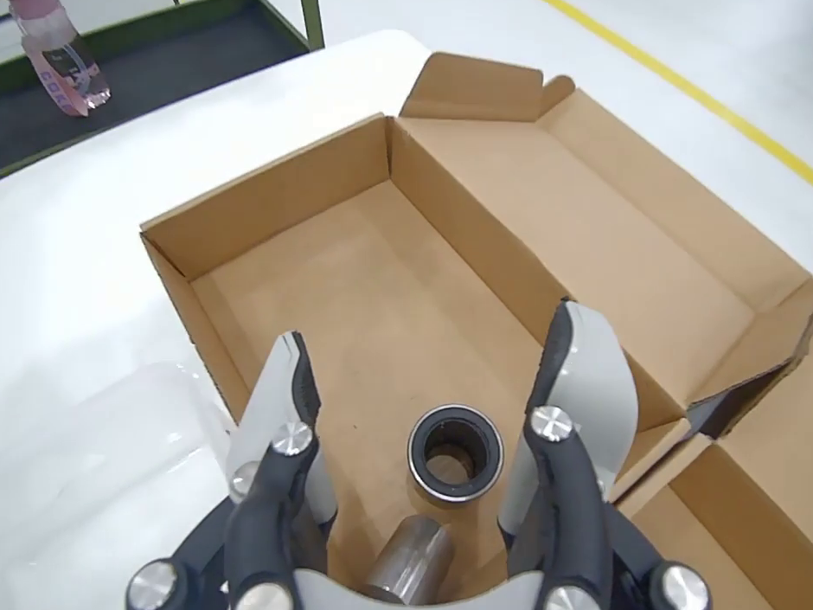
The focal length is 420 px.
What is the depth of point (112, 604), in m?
0.243
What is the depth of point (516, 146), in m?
0.387
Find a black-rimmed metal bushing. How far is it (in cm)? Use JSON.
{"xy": [452, 454], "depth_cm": 27.0}
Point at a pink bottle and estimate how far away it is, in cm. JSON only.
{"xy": [59, 56], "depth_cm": 64.1}
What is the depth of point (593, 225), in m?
0.343
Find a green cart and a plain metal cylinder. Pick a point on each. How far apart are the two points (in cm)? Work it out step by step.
Green cart: at (114, 73), depth ≈ 76.0 cm
Plain metal cylinder: at (412, 555), depth ≈ 22.2 cm
Difference across the image ≈ 86.4 cm
Depth difference = 76.0 - 22.2 = 53.8 cm
Distance = sqrt(difference across the image^2 + depth difference^2) = sqrt(86.4^2 + 53.8^2) = 101.8 cm
